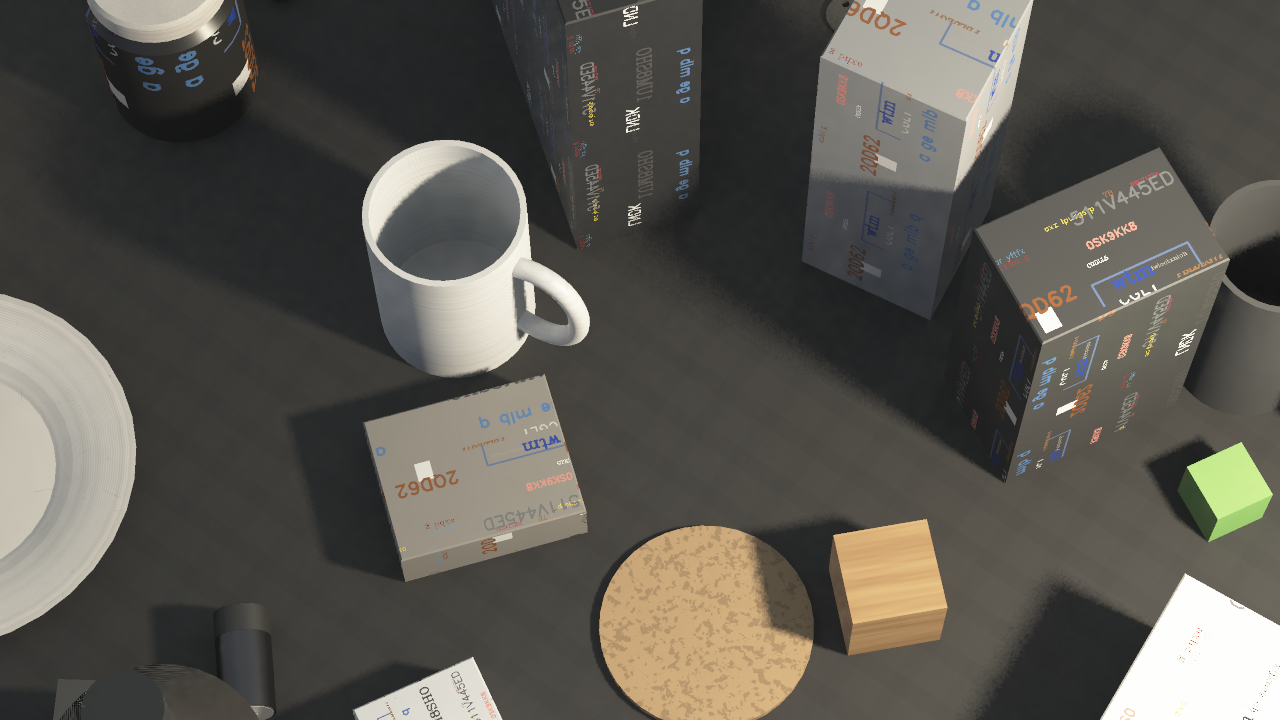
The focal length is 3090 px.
Tell me how far into the scene the coaster at x=706, y=626 sits, measured from the camera. [centimetres]
Answer: approx. 144 cm
how far is it the point at x=17, y=675 to the coaster at x=706, y=626
[centimetres]
Answer: approx. 32 cm
how far away is the battery at x=246, y=654 from the camera in this shot
[centimetres]
Answer: approx. 141 cm
